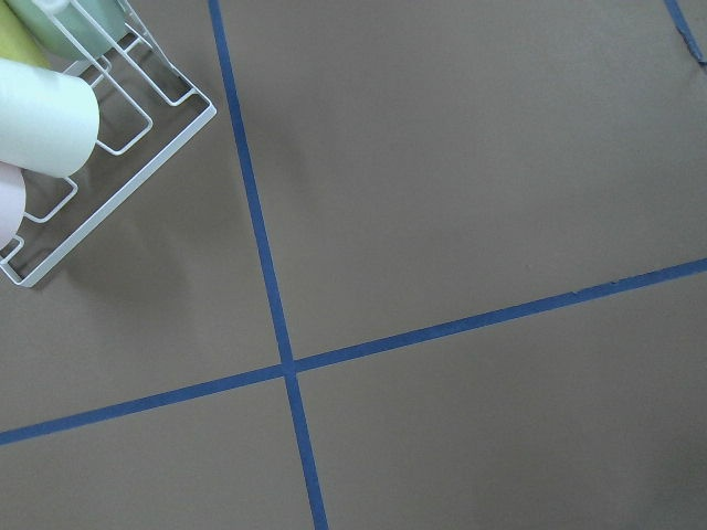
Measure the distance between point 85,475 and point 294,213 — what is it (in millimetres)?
267

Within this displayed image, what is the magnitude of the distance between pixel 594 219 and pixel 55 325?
0.455m

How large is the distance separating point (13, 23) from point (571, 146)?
0.423 metres

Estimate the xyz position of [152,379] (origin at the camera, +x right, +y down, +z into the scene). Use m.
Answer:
(-0.163, 0.090, 0.417)

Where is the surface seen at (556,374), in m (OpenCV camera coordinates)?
(0.155, 0.082, 0.394)

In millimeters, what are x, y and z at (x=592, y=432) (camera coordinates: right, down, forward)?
(178, 123, 383)

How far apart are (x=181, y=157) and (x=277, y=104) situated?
0.097m

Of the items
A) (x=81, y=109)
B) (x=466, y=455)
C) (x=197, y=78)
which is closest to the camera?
(x=81, y=109)

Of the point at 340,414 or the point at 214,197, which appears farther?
the point at 214,197

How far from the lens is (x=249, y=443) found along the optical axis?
0.400 metres

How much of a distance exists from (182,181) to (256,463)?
0.802 ft

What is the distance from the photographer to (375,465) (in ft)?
1.280

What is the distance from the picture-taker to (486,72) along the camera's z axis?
45.1 centimetres

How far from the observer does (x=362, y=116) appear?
451 mm

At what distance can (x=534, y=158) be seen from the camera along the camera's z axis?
1.414ft

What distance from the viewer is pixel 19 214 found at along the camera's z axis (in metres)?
0.357

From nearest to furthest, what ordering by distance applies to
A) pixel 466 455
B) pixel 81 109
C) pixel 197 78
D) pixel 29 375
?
1. pixel 81 109
2. pixel 466 455
3. pixel 29 375
4. pixel 197 78

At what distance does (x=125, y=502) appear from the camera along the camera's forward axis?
0.398 meters

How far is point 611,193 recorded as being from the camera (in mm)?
420

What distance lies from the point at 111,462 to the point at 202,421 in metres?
0.079

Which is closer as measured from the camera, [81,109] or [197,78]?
[81,109]

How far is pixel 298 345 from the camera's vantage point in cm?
41.3

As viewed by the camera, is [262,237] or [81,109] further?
[262,237]
